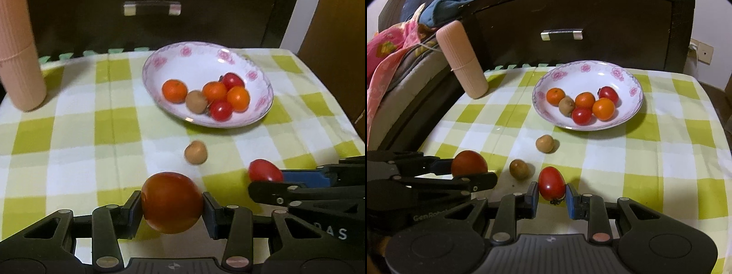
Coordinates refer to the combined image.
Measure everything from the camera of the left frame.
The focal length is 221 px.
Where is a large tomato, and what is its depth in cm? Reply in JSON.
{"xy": [171, 203], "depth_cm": 12.3}
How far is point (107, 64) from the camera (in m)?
0.328
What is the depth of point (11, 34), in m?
0.164
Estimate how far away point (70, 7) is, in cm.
27.5
